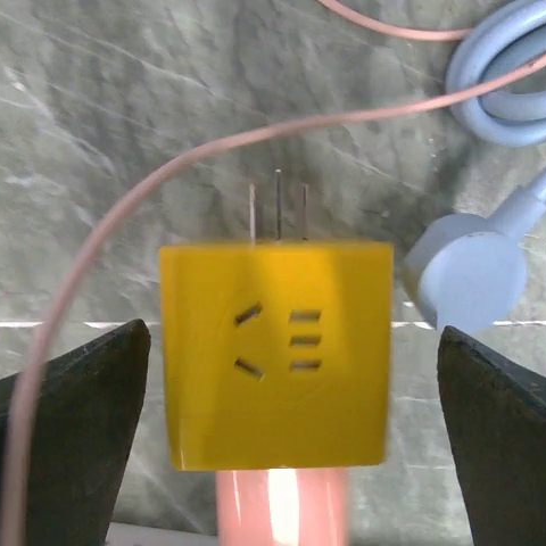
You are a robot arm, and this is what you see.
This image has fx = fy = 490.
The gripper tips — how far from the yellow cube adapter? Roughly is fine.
It measures 3 cm.
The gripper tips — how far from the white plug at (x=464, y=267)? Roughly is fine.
It measures 6 cm.
